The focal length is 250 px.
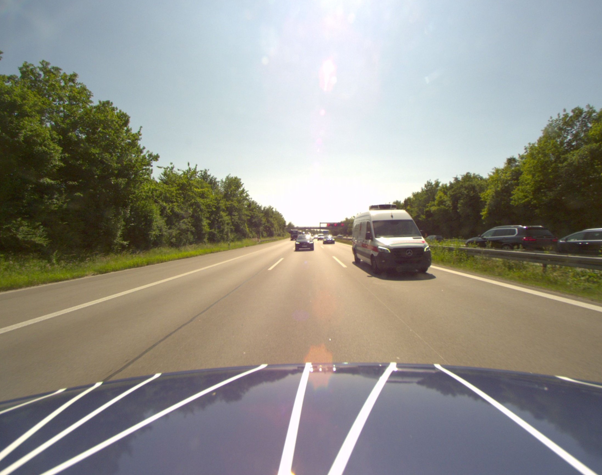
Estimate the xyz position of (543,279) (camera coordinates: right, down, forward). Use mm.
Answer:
(7245, 1268, 7246)

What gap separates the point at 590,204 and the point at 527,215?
5.68 meters

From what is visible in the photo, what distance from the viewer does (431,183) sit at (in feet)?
200

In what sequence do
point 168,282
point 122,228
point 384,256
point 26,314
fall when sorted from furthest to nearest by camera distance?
point 122,228 → point 384,256 → point 168,282 → point 26,314

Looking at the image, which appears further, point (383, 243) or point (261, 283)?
point (383, 243)

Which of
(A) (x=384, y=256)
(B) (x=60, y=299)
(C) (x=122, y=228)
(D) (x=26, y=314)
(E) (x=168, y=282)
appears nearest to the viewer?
(D) (x=26, y=314)

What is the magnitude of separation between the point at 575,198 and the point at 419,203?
133 ft

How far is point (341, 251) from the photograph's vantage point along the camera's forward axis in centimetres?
2325

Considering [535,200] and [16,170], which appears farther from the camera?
[535,200]

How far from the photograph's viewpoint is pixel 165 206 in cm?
2567

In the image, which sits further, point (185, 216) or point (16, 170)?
point (185, 216)

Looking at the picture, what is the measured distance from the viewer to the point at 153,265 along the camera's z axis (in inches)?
656

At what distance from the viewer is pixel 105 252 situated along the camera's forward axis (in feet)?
58.9

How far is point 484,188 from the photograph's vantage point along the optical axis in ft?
145

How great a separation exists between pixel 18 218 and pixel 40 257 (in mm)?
2192

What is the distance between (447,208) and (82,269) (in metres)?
57.4

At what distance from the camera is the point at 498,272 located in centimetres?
867

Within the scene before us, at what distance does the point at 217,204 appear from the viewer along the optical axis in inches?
1562

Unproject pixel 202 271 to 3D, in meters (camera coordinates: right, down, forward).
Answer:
(-4.98, 1.74, 12.88)

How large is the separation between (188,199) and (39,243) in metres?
20.7

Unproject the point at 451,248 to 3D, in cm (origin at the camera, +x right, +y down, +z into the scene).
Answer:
(789, 59, 1287)

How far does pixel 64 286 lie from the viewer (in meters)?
10.1

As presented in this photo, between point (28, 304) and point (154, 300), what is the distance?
11.8ft
